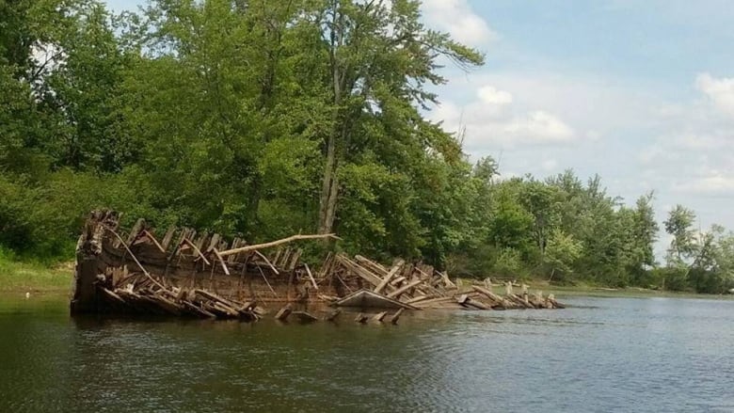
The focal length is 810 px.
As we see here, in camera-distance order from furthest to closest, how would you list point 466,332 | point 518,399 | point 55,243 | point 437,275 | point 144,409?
point 437,275 > point 55,243 > point 466,332 > point 518,399 > point 144,409

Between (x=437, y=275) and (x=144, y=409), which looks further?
(x=437, y=275)

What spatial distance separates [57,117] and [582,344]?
35531mm

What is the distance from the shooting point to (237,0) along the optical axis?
51.7 metres

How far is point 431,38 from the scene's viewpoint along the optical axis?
46375 millimetres

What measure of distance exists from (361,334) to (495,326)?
7.98 m

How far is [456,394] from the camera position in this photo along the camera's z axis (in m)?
16.2

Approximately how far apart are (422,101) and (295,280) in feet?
56.4

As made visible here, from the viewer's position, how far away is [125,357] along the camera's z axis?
58.6ft

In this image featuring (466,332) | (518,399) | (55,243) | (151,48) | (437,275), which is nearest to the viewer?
(518,399)

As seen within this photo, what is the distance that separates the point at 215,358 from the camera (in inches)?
725

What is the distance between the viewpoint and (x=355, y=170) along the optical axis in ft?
146

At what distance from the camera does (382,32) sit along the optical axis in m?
46.9

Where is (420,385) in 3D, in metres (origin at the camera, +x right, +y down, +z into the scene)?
(1.11, 3.74, 17.00)

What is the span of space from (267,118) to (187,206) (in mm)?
6053

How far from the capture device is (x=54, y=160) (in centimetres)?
4584

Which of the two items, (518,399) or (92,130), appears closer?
(518,399)

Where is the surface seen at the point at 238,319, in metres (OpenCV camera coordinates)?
(-4.37, 3.84, 27.66)

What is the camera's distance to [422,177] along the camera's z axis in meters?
48.1

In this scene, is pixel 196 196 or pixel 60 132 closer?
pixel 196 196

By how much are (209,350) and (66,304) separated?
11.8 metres

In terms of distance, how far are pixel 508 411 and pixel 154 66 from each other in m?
32.7

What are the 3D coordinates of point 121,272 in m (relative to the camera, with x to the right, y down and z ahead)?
(-7.95, 2.14, 26.39)
